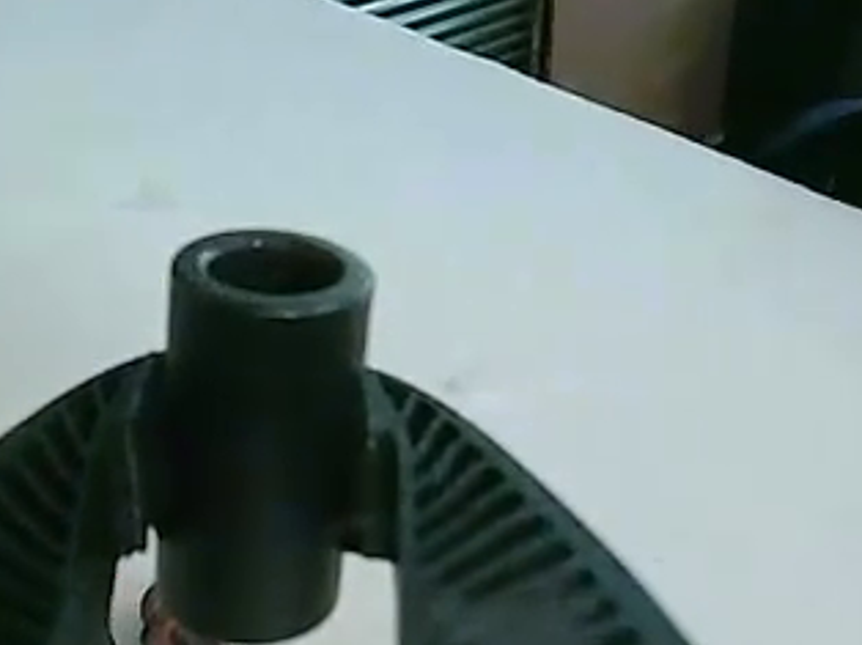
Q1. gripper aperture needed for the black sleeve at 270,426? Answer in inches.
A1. 0.9 inches

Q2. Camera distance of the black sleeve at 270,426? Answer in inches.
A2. 4.7 inches

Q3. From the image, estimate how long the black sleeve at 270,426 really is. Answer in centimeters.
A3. 4.3 centimeters

